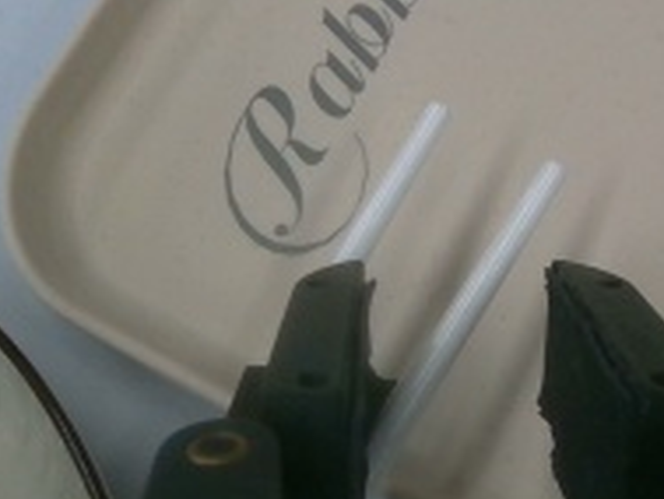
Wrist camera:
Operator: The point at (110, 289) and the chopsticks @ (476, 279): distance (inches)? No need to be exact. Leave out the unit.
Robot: 3
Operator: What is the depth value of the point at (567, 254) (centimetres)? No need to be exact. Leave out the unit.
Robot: 14
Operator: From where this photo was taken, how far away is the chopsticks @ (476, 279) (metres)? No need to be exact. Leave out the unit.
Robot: 0.14
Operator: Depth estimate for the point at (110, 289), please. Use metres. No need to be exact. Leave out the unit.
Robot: 0.15
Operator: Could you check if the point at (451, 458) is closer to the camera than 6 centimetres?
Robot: No.
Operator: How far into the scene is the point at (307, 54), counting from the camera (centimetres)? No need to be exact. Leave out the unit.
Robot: 16
